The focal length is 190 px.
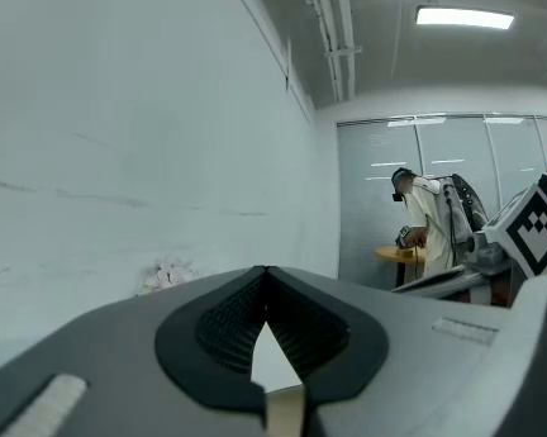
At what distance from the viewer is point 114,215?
319 millimetres

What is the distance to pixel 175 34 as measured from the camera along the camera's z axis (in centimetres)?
34.2

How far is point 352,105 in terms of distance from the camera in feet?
7.058

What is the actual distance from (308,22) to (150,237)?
8.868 ft

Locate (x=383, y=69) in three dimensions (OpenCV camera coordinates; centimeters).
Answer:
(155.6, -196.1, 193.1)

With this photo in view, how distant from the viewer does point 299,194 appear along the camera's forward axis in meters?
1.555

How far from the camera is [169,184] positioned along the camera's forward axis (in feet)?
1.446

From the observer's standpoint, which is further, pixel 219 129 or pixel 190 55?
pixel 219 129

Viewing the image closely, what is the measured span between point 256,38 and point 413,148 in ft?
7.257

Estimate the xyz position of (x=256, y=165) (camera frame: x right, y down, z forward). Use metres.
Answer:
(-0.079, -0.248, 0.868)

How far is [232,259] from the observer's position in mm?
732

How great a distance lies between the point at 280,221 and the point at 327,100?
204.6cm

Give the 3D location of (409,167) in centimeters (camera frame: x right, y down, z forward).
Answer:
(167.3, -55.3, 202.7)

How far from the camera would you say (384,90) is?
6.504ft

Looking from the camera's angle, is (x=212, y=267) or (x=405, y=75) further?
(x=405, y=75)

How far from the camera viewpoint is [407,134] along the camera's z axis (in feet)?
6.503

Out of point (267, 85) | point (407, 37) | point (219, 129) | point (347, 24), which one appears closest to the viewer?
point (219, 129)

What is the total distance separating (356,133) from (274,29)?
1.626m

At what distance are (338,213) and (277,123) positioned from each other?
60.85 inches

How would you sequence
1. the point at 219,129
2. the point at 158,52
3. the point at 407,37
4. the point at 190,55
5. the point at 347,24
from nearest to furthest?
1. the point at 158,52
2. the point at 190,55
3. the point at 219,129
4. the point at 347,24
5. the point at 407,37

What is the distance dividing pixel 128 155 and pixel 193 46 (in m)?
0.410

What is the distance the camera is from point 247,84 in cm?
72.6

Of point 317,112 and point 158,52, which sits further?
point 317,112
